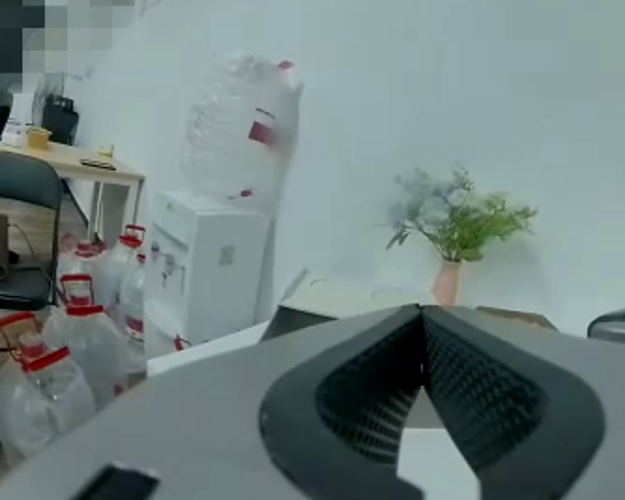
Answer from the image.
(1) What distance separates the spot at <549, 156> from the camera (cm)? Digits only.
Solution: 48.9
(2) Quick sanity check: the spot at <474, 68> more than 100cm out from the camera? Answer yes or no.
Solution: No.
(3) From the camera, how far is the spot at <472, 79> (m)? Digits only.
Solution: 0.573
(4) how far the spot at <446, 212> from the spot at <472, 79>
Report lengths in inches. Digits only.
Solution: 16.9
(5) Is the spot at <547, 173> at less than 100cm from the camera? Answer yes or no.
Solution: Yes.
